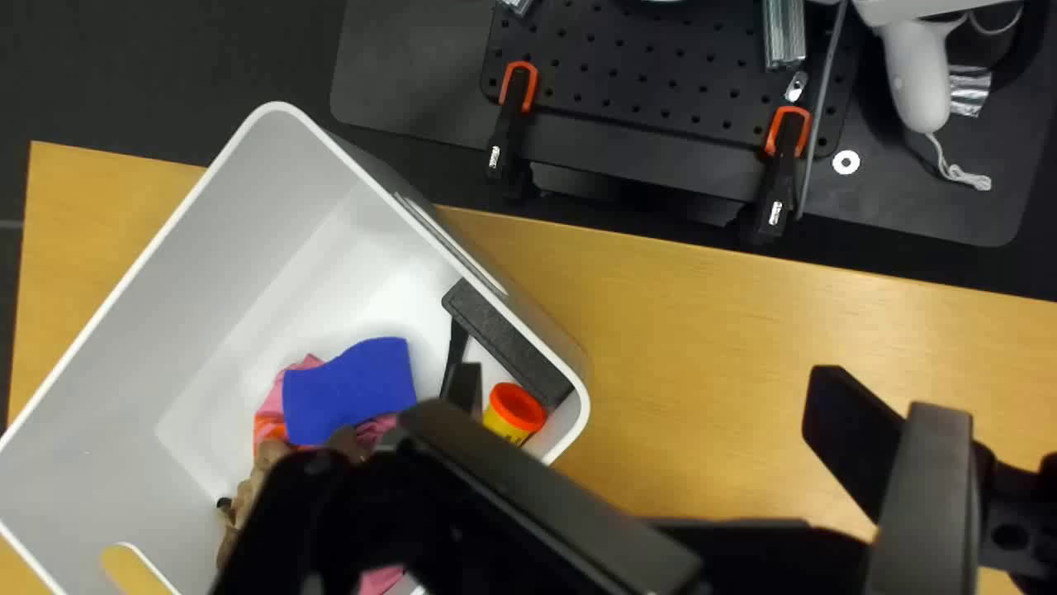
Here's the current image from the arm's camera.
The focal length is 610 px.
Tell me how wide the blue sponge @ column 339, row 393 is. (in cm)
About 5.9 centimetres.

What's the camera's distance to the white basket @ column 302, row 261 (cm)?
About 55.9 centimetres.

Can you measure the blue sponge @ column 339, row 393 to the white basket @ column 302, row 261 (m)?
About 0.131 metres.

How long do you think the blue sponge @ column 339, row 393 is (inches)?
About 4.5 inches.

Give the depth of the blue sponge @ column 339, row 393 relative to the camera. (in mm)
About 521 millimetres.

